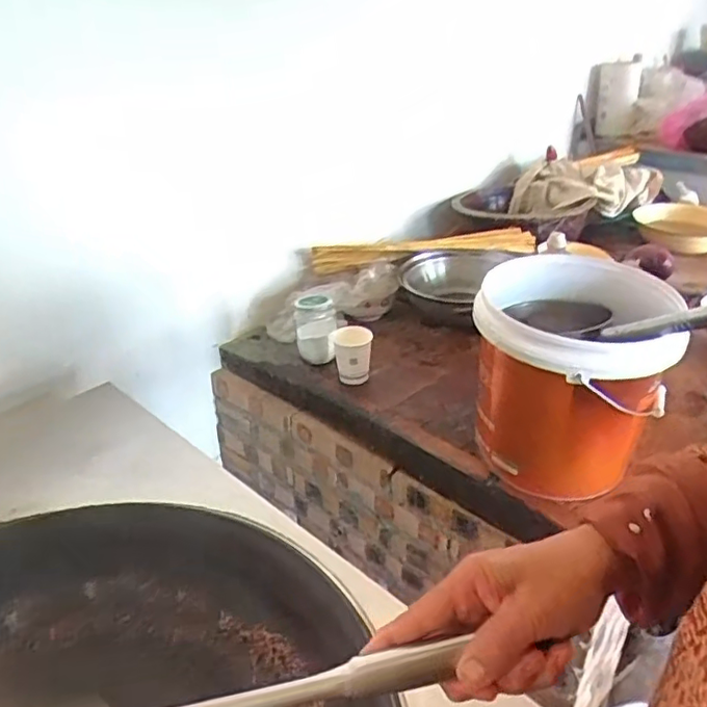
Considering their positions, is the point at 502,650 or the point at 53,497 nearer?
the point at 502,650

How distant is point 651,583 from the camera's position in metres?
0.360

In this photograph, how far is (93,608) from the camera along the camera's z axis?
72.0 centimetres

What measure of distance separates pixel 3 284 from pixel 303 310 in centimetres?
47.6

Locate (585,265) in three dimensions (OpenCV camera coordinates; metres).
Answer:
(0.329, -0.124, 0.879)

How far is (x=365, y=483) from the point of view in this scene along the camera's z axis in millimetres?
1073

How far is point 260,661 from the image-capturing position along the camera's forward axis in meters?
0.668

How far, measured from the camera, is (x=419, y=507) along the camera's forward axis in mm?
992

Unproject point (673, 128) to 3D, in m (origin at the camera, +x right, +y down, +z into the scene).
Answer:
(0.935, -0.658, 1.817)

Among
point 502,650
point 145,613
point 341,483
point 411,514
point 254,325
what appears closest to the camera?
point 502,650

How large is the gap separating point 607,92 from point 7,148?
197.8cm

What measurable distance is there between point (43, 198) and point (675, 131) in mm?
1772

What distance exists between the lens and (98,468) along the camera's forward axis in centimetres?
82.3

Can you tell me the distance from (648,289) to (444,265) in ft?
1.740

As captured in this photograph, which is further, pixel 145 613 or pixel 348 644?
pixel 145 613

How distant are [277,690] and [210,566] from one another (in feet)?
1.351

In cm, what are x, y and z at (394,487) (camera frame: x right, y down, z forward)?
(6.7, 21.8, 101.5)

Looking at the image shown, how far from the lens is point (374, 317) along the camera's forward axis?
4.232 feet

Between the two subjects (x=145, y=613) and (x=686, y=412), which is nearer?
(x=145, y=613)

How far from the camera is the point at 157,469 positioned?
80.5 cm

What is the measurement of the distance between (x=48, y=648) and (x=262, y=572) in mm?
252

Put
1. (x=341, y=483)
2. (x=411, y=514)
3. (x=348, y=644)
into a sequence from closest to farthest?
(x=348, y=644) < (x=411, y=514) < (x=341, y=483)

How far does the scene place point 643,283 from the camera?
0.871 meters
